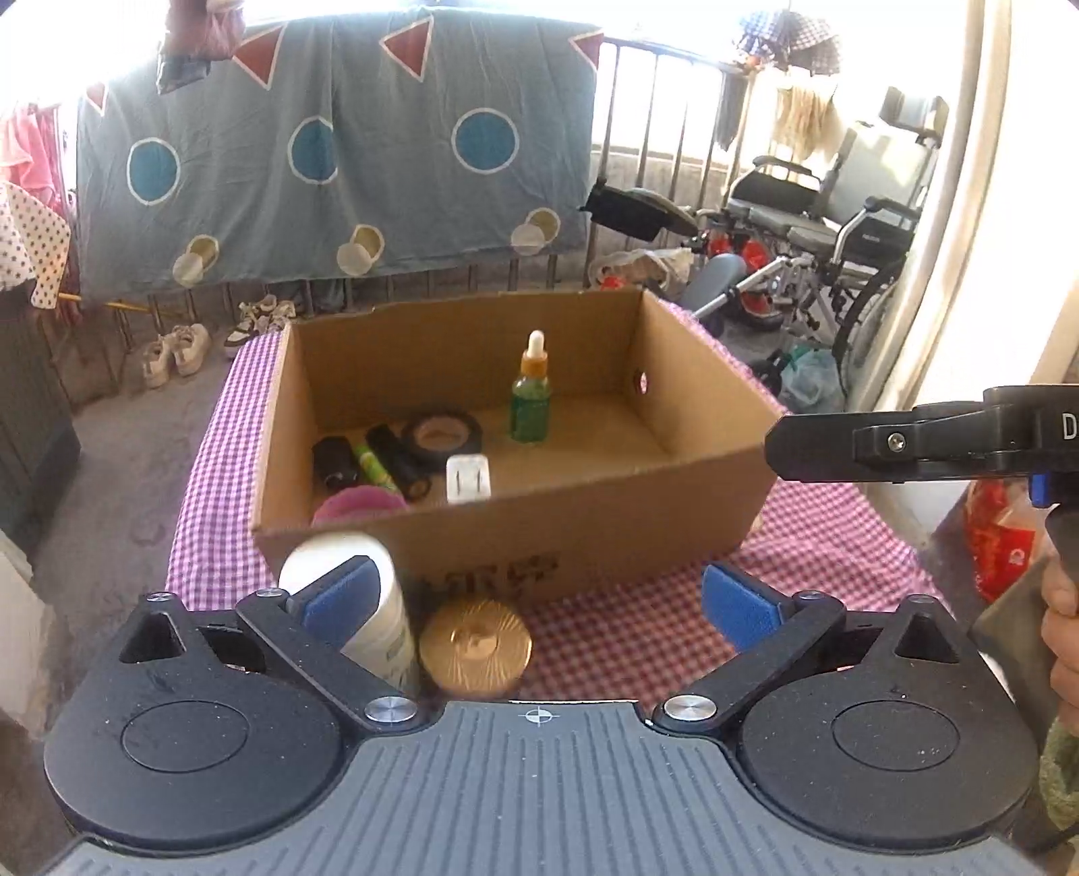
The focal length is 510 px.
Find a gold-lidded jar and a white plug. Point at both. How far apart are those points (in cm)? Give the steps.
Gold-lidded jar: at (476, 647), depth ≈ 23.1 cm
White plug: at (467, 479), depth ≈ 30.9 cm
Difference in the image plane ≈ 7.9 cm
Depth difference = 30.9 − 23.1 = 7.8 cm
Total distance = √(difference in the image plane² + depth difference²) = √(7.9² + 7.8²) = 11.1 cm
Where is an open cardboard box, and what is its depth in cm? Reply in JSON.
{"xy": [513, 540], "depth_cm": 24.3}
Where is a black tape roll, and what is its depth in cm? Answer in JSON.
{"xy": [442, 435], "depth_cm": 40.1}
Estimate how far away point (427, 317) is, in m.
0.37
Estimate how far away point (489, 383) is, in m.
0.42
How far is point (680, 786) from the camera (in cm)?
4.7
